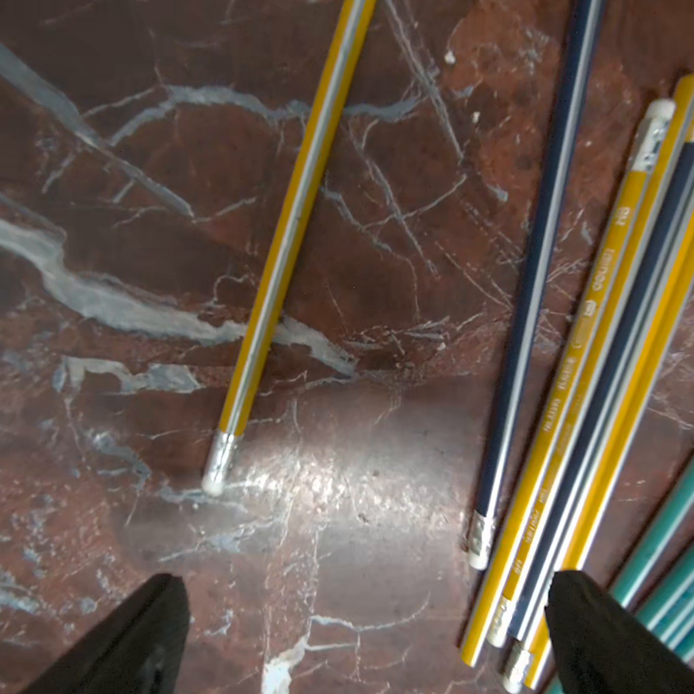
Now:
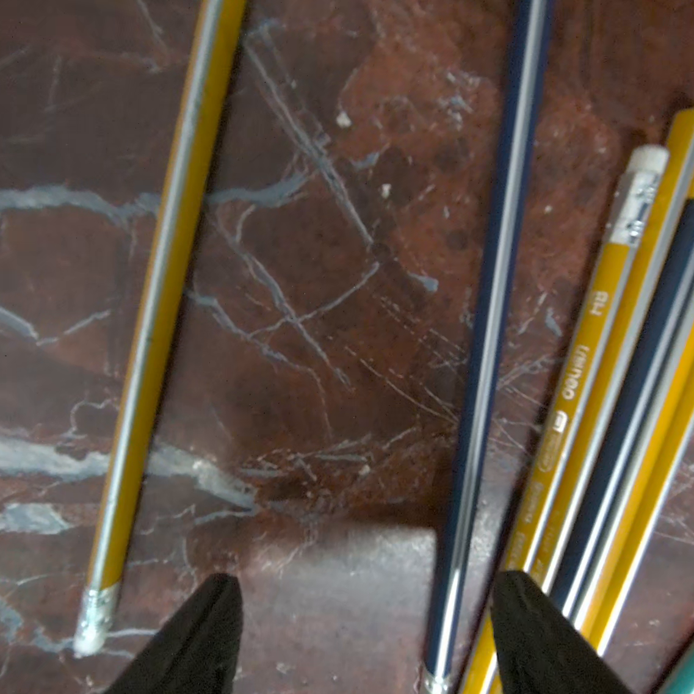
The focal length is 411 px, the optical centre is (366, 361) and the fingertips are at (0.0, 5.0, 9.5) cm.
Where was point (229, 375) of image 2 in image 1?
[345, 259]
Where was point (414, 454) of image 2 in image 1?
[479, 335]
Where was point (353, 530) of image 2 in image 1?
[429, 397]
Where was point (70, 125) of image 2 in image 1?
[241, 37]
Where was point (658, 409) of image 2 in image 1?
[657, 303]
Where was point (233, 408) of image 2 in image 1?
[345, 288]
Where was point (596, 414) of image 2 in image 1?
[615, 304]
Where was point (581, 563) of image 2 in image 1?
[597, 426]
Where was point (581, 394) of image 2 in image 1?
[607, 286]
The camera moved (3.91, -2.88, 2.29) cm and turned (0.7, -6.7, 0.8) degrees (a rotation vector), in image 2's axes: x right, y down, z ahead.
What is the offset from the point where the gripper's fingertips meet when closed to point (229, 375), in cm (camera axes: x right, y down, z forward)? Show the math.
Match in image 1: (345, 259)
Lens distortion: small
Corrected for the turn = (345, 259) rotated by (-0.7, 6.7, -0.8) degrees = (392, 264)
Disparity in x = 392 − 229 = 163 px
Pixels from centre = 392 − 366 = 26 px
Depth = (focal length × move right − pixels from centre × move ahead) ÷ disparity = (411 × 3.91 − 26 × 2.29) ÷ 163 = (1607.01 − 59.54) ÷ 163 = 1547.47 ÷ 163 = 9.5 cm
Right of the camera = (x − centre x) × depth ÷ focal length = (229 − 366) × 9.5 ÷ 411 = -3.2 cm
Down from the camera = (y − centre y) × depth ÷ focal length = (375 − 361) × 9.5 ÷ 411 = 0.3 cm
Offset = (right, down, depth) − fingertips = (-3.2, 0.3, 9.5) − (0.0, 5.0, 9.5) = (-3.2, -4.7, 0.0) cm
Is that point where the fingertips would close? no
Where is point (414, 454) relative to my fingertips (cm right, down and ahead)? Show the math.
Match in image 1: (479, 335)
Lens distortion: small
Corrected for the turn = (479, 335) rotated by (-0.7, 6.7, -0.8) degrees = (532, 337)
Disparity in x = 532 − 414 = 118 px
Pixels from centre = 532 − 366 = 166 px
Depth = (focal length × move right − pixels from centre × move ahead) ÷ disparity = (411 × 3.91 − 166 × 2.29) ÷ 118 = (1607.01 − 380.14) ÷ 118 = 1226.87 ÷ 118 = 10.4 cm
Right of the camera ≈ 1.2 cm
Down from the camera ≈ 2.2 cm
Offset = (right, down, depth) − fingertips = (1.2, 2.2, 10.4) − (0.0, 5.0, 9.5) = (1.2, -2.8, 0.9) cm
Is that point where the fingertips would close? no
